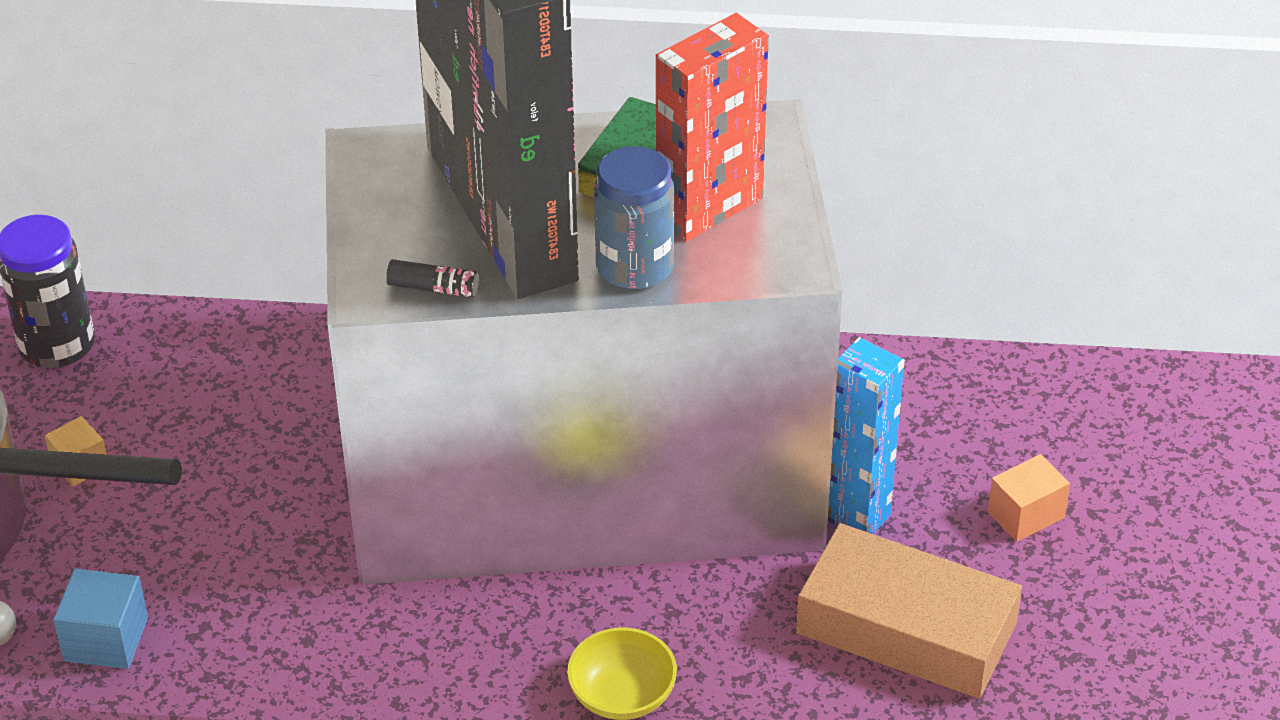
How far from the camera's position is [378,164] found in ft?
7.24

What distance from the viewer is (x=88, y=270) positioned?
2962 mm

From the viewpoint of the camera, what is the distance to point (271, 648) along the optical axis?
2233 millimetres

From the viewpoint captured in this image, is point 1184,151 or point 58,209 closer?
point 1184,151

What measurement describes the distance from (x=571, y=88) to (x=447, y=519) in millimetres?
443

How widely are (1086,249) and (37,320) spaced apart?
3.598 feet

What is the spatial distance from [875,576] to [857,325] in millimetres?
736

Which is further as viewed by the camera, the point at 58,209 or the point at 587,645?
the point at 58,209

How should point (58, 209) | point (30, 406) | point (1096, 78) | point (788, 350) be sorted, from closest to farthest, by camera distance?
1. point (788, 350)
2. point (30, 406)
3. point (1096, 78)
4. point (58, 209)

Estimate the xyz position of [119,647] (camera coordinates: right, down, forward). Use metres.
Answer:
(-0.430, 0.237, 2.198)

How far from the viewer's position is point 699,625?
2.25 m

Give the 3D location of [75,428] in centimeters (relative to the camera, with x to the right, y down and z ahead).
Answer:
(-50.2, 6.1, 236.4)

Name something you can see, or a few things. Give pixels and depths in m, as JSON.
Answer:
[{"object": "jar", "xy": [45, 291], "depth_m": 2.398}]

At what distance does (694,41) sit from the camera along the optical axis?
2047mm

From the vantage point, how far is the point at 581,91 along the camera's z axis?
272.2cm

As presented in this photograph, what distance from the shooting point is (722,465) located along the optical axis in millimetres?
2219

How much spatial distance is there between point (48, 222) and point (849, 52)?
80.6 cm

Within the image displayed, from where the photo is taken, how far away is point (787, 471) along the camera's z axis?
2.23 meters
